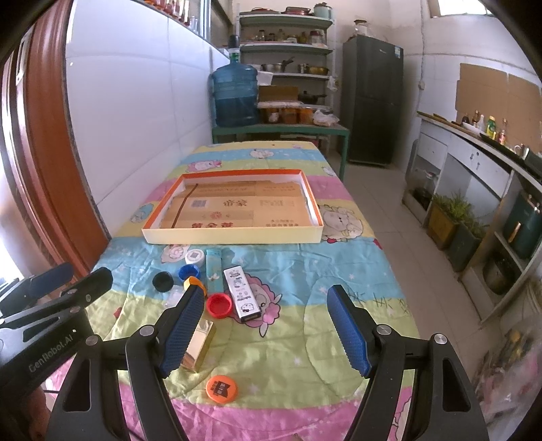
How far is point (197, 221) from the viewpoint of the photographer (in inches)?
14.74

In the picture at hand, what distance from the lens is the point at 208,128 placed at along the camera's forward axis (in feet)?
3.331

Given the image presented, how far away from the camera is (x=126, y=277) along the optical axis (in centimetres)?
26.8

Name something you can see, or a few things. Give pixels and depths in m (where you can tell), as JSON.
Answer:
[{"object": "table", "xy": [305, 271], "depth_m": 0.283}, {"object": "gold box", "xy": [200, 349], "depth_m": 0.181}, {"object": "orange cap", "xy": [222, 386], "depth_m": 0.155}, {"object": "counter", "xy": [474, 163]}]

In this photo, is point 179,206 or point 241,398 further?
point 179,206

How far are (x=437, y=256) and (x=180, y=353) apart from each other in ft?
4.625

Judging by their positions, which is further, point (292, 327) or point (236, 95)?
point (236, 95)

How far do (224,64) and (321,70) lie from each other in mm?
1055

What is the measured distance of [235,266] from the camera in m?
0.278

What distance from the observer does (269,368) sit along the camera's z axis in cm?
18.0

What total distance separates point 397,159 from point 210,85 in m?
2.163

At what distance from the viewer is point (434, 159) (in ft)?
3.236

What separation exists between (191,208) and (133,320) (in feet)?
0.825

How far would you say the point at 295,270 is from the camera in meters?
0.284

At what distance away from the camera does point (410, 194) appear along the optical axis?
1342 millimetres

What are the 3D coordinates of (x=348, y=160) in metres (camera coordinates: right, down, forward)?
(0.882, -0.782, 2.072)

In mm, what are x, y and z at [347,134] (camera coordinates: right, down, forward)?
(474, -579, 1085)
